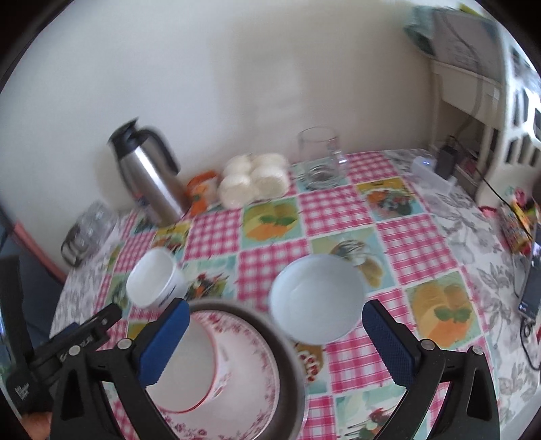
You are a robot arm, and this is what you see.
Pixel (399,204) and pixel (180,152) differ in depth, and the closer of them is pixel (399,204).
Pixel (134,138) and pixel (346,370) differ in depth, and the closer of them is pixel (346,370).
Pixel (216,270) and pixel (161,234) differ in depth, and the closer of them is pixel (216,270).
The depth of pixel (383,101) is 16 inches.
